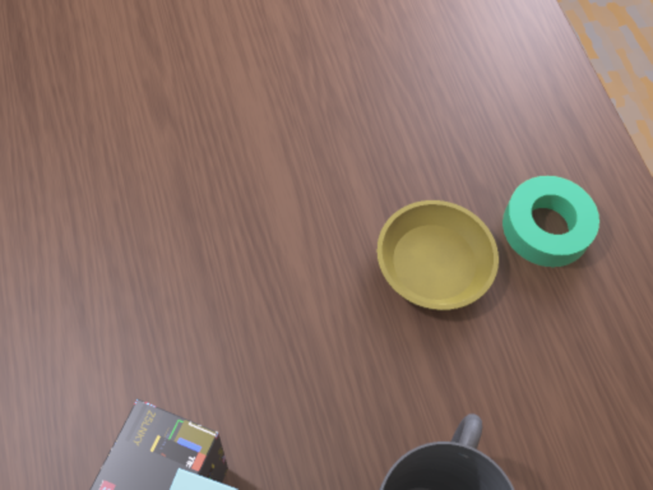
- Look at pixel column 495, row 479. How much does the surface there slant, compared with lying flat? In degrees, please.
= 89
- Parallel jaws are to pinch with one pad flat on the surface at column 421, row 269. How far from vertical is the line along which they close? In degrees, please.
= 0
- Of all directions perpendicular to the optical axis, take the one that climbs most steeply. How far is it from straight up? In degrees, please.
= 63
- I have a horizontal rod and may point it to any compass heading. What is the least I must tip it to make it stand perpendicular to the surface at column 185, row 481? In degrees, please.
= 89
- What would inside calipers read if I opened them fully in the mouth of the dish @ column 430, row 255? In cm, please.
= 8
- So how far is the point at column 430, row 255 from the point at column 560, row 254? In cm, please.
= 9
